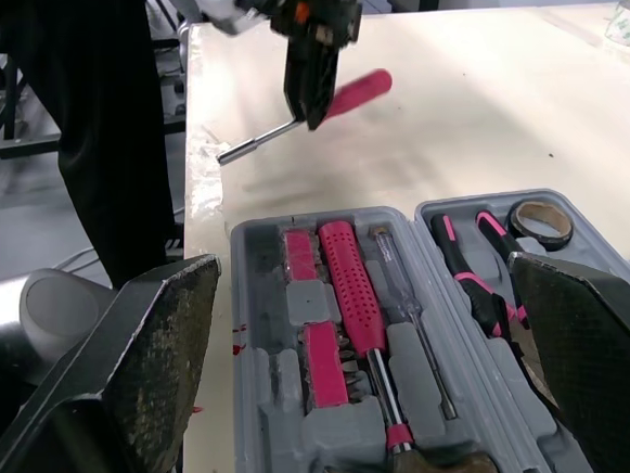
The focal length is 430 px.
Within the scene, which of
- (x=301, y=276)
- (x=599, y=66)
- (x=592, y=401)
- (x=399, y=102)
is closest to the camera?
(x=592, y=401)

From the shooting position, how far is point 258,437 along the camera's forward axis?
19.1 cm

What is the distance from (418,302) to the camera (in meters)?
0.25

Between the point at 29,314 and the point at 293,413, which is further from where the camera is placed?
the point at 29,314

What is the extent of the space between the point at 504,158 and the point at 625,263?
15.3 centimetres

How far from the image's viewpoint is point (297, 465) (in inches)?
7.38

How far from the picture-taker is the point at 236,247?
0.28 meters

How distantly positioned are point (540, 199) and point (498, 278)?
8.5cm

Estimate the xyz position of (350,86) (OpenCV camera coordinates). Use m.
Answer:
(0.030, -0.128, 0.360)

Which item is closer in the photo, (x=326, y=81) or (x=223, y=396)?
(x=223, y=396)

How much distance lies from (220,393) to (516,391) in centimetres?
15.1

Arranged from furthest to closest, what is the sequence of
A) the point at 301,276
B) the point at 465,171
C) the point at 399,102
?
the point at 399,102
the point at 465,171
the point at 301,276

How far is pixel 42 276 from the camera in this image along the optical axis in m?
0.34

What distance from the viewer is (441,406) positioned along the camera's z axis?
0.661 ft

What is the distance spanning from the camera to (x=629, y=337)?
0.06m

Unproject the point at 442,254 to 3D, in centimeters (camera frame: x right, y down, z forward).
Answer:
(8.2, 1.2, 27.0)

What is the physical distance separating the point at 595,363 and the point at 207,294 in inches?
2.96

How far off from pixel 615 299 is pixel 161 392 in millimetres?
75

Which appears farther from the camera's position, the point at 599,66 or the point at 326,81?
the point at 599,66

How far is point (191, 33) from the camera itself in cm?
65.1

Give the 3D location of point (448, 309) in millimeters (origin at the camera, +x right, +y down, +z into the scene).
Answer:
(75, 41, 235)

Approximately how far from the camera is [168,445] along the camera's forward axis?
69 millimetres

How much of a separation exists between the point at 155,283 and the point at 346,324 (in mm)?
172
